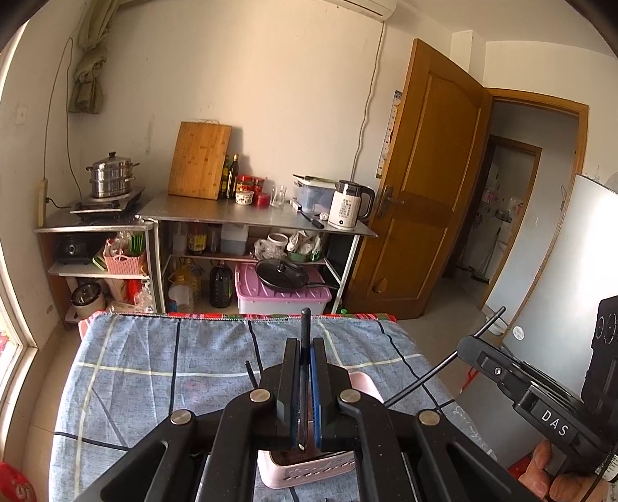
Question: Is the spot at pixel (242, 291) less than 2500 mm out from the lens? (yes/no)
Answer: yes

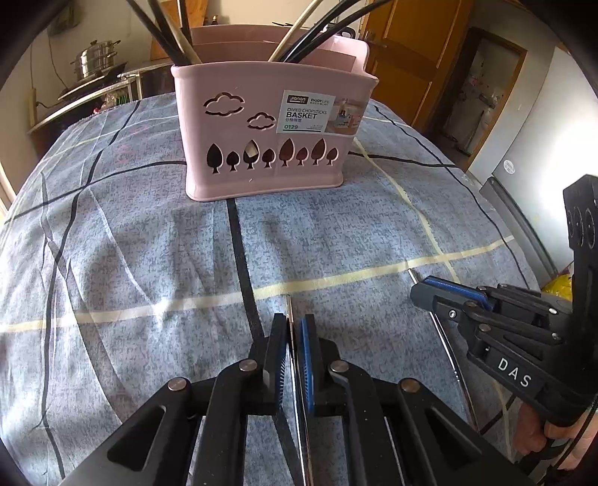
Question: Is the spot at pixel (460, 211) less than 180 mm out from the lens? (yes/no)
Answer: no

